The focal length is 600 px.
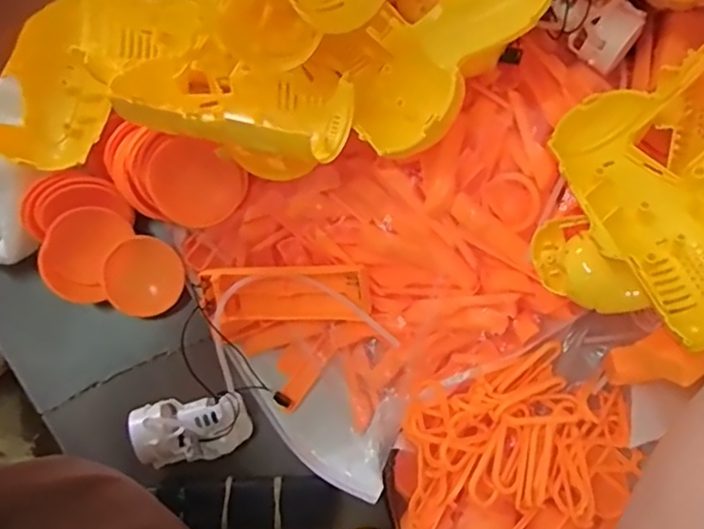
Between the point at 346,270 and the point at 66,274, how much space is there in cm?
19.5

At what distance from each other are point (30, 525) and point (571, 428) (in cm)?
28.9

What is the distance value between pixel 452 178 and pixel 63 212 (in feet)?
0.839

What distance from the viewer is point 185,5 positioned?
406 millimetres

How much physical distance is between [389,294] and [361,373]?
0.064m

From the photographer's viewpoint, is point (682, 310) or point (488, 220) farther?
point (488, 220)

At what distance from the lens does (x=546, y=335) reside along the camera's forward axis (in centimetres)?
36.3

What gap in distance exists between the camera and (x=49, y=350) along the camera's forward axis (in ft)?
1.486

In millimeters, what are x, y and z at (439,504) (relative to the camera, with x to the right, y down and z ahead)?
(53, 146, 362)

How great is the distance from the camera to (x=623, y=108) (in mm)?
307

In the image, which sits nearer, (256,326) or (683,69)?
(683,69)

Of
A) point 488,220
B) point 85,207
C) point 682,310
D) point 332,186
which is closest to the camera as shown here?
point 682,310

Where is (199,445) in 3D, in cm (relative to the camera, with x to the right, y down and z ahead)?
(-9.9, 11.8, 39.8)

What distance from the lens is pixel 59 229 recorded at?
0.410 metres

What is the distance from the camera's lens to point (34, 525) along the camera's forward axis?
259mm

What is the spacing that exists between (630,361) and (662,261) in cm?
6.8

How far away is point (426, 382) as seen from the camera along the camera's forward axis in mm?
365

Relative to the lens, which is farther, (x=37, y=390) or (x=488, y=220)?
(x=37, y=390)

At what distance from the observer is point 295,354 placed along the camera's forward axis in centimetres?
41.6

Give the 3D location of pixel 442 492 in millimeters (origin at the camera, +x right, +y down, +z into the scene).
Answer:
(55, 139, 363)

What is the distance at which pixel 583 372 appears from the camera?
369 millimetres

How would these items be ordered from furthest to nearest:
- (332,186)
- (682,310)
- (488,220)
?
1. (332,186)
2. (488,220)
3. (682,310)

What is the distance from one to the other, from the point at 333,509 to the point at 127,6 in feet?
1.155
